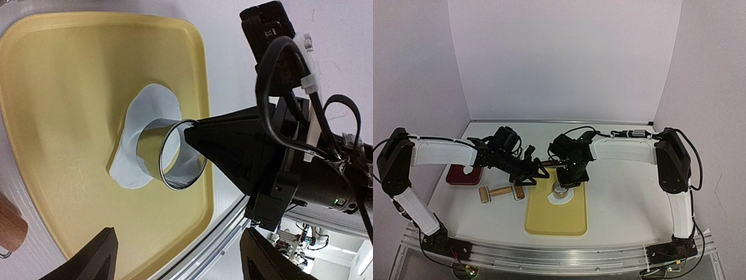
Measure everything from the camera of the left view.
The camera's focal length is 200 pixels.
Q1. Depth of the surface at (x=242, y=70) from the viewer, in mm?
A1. Approx. 340mm

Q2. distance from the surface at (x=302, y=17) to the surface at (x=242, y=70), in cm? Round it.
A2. Approx. 40cm

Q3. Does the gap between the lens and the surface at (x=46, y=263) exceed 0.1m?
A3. Yes

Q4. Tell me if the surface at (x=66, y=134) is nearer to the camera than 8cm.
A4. No

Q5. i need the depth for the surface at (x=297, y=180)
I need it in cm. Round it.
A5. Approx. 9cm

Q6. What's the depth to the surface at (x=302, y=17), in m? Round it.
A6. Approx. 0.47m

